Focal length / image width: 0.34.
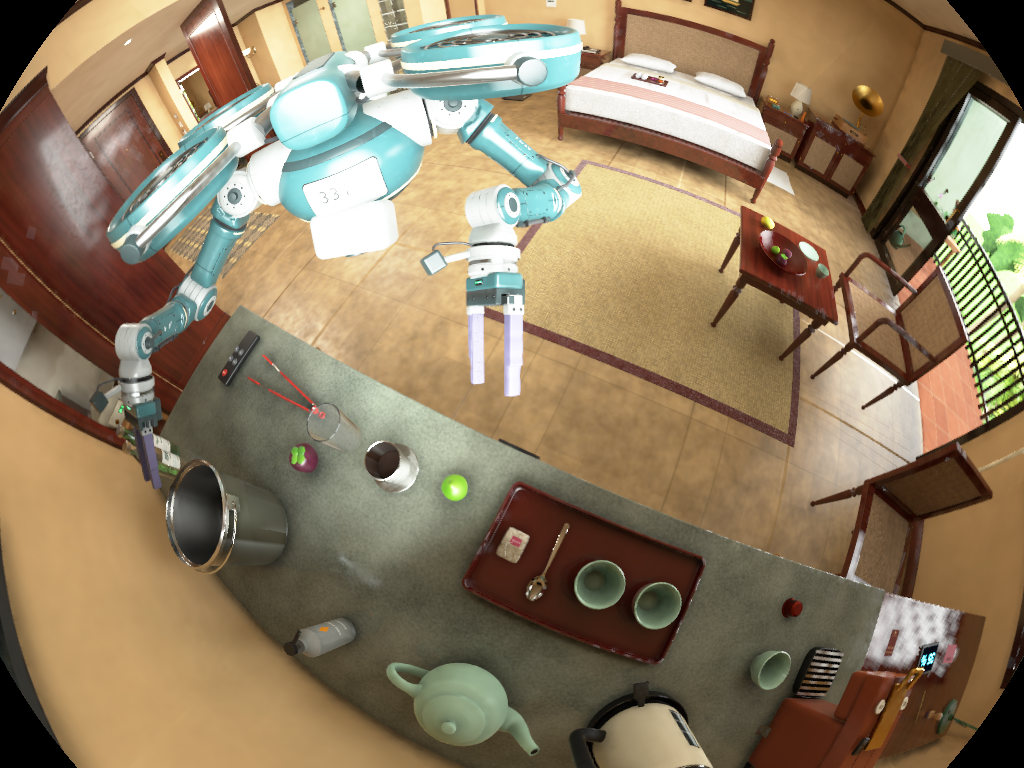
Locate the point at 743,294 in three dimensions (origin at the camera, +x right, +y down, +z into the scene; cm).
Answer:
(145.3, -56.2, 181.3)

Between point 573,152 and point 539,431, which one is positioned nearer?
point 539,431

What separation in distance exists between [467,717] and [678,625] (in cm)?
35.0

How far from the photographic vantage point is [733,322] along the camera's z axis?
5.666ft

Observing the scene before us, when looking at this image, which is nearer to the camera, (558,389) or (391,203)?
(391,203)

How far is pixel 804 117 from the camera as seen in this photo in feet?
7.454

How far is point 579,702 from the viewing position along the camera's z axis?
0.397 meters

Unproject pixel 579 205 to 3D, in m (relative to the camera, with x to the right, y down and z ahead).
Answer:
(0.474, -1.252, 2.204)

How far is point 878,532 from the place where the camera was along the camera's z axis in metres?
0.771

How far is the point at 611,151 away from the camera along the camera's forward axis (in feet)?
8.451

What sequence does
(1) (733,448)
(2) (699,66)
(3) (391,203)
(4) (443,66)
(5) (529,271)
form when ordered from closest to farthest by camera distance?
(4) (443,66)
(3) (391,203)
(1) (733,448)
(5) (529,271)
(2) (699,66)

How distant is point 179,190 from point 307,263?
91.25 inches

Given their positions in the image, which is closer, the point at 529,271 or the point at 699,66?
the point at 529,271

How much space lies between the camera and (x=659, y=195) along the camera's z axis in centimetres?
225.3

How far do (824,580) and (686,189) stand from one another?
2.848 metres

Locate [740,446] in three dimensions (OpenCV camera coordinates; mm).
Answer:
(1110, 304, 1430)

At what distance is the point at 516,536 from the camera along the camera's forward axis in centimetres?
51.9

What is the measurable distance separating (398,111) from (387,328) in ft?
5.006

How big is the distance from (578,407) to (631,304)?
686 mm

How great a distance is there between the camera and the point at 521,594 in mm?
486

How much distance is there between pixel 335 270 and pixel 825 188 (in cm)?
522.8

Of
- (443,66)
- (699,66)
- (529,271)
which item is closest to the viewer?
(443,66)

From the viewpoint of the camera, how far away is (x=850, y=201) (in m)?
2.441
